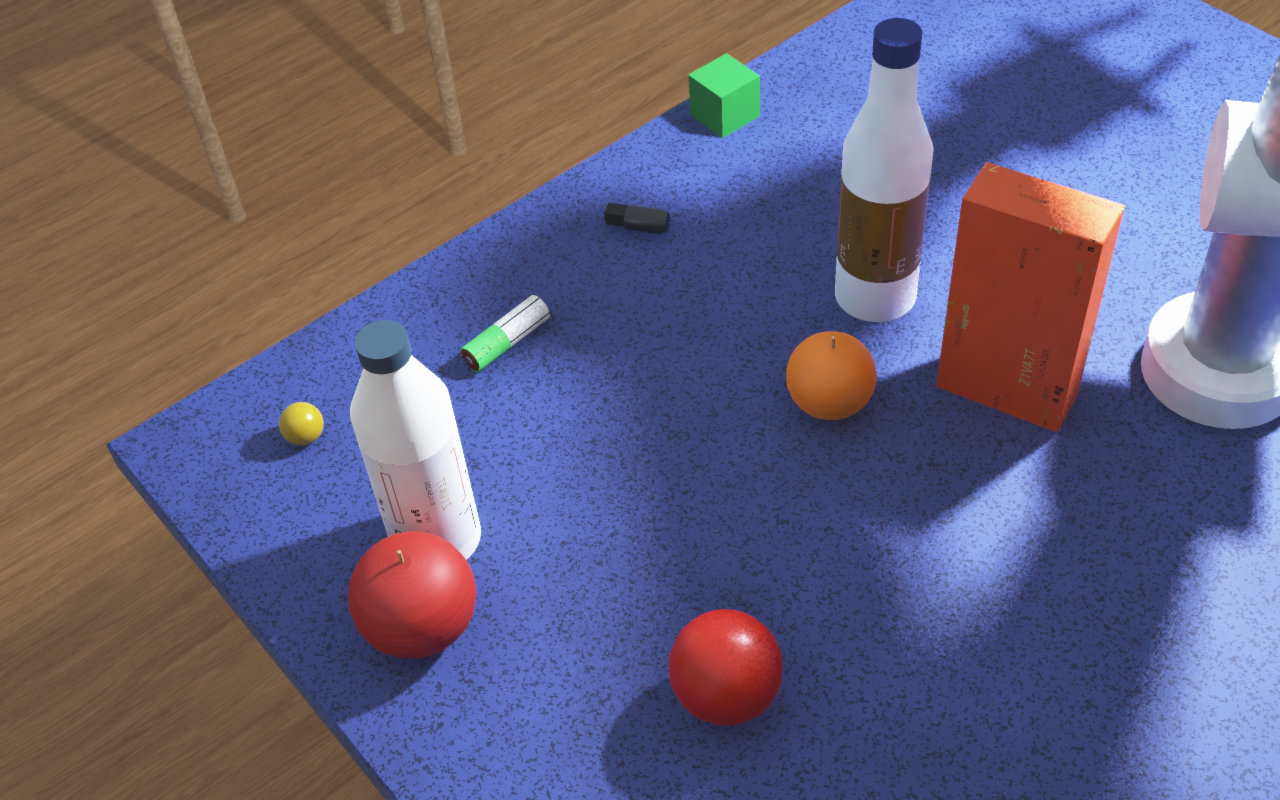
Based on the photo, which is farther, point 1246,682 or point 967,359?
point 967,359

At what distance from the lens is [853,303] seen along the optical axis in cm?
108.6

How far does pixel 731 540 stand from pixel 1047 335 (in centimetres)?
24.1

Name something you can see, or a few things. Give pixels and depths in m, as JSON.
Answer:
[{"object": "bottle", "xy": [885, 183], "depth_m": 0.991}, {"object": "ball", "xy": [301, 423], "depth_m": 1.025}]

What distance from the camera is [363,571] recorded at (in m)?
0.90

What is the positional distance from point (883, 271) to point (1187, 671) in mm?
336

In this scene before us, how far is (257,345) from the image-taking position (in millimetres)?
2262

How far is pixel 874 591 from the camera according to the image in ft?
3.09

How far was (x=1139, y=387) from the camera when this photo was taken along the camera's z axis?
3.401 ft

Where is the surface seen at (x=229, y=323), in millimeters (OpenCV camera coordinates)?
(-628, -117, 2296)

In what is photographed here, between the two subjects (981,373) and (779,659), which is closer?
(779,659)

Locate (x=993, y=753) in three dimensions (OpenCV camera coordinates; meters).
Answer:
(0.204, 0.204, 0.866)

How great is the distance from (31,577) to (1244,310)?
63.91 inches

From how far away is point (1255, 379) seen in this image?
3.248ft

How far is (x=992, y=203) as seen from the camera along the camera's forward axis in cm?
90.9

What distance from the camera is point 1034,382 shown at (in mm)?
992

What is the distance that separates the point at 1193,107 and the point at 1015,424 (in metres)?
0.38

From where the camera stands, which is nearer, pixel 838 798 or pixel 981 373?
pixel 838 798
